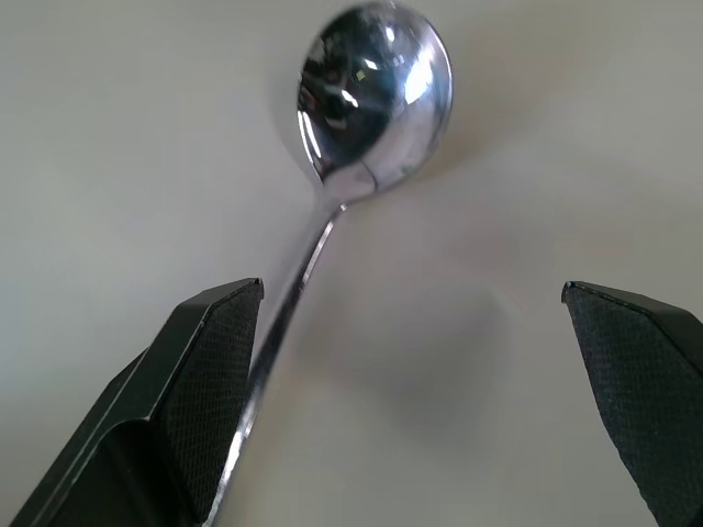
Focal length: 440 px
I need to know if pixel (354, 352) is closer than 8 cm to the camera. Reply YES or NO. NO.
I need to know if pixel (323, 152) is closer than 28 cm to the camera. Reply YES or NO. YES.
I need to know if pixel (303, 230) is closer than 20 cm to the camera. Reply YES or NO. YES.
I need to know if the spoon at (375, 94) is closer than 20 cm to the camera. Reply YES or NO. YES.
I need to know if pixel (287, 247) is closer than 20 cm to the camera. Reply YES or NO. YES.
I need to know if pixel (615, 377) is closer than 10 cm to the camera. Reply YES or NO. YES.
